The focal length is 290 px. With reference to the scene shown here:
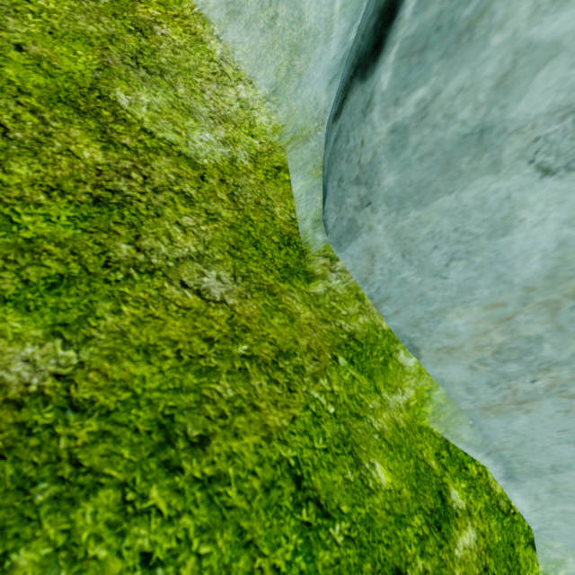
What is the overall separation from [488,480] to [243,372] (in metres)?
0.66

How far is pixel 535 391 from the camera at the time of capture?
1.99ft

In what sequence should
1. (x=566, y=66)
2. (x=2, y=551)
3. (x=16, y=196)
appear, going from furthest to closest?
(x=16, y=196) → (x=566, y=66) → (x=2, y=551)

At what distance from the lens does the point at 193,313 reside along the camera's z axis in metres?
0.57

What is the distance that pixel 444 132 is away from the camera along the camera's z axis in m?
0.54

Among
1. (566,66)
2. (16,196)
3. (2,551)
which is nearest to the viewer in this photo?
(2,551)

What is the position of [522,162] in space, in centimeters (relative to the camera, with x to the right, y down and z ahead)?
(41, -22, 50)

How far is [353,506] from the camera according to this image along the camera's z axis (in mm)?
527

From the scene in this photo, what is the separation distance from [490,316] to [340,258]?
14.2 inches

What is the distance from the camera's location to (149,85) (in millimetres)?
762

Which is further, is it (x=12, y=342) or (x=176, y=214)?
(x=176, y=214)

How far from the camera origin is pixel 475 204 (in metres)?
0.55

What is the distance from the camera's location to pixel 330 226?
0.79 metres

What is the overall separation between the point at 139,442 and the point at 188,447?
8 centimetres

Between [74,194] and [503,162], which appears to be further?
[74,194]

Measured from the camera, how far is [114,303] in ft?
1.74

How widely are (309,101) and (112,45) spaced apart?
55 cm

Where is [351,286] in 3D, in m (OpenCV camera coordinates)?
(0.17, 0.00, 0.76)

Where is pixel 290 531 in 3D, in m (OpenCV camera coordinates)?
(0.01, 0.41, 0.48)

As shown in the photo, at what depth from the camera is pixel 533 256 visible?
53cm

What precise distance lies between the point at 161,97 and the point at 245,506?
37.5 inches

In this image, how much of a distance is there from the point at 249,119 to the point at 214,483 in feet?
3.13

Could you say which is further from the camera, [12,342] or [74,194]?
[74,194]
